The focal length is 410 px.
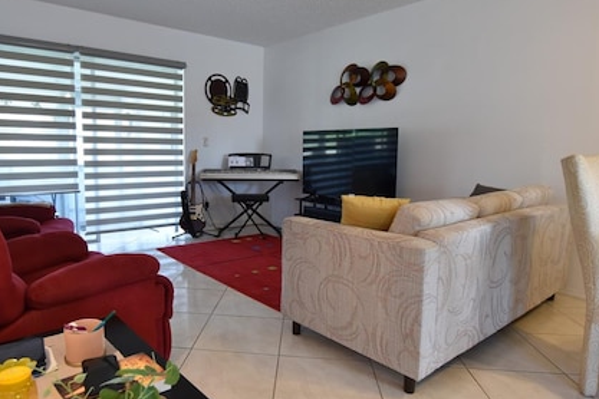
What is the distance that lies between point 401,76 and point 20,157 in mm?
3543

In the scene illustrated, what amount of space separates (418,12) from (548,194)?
197 centimetres

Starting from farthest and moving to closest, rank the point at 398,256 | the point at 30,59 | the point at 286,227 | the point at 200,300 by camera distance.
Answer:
the point at 30,59 → the point at 200,300 → the point at 286,227 → the point at 398,256

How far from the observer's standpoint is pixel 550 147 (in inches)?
125

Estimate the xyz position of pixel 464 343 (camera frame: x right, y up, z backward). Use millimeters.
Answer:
(735, -657, -1966)

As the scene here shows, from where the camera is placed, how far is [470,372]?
2.03m

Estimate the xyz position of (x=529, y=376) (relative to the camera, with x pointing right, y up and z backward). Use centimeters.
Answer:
(104, -82, -202)

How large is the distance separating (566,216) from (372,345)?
169cm

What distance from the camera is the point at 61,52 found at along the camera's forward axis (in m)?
3.63

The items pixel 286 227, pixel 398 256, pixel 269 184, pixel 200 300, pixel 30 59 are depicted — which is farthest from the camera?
pixel 269 184

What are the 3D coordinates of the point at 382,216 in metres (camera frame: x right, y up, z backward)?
(0.37, -0.08, -1.94)

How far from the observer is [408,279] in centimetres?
168

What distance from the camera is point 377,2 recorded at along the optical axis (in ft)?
12.3

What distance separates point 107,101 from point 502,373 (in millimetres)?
3914

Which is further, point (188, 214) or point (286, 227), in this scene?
point (188, 214)

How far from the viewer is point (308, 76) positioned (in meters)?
4.75

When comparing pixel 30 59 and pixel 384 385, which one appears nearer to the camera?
pixel 384 385

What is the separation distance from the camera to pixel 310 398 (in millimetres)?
1722

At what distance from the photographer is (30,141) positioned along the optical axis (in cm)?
352

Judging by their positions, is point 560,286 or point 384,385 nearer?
point 384,385

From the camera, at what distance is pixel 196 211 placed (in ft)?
14.6

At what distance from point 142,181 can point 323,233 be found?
3.00 metres

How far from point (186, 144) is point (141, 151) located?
1.80 ft
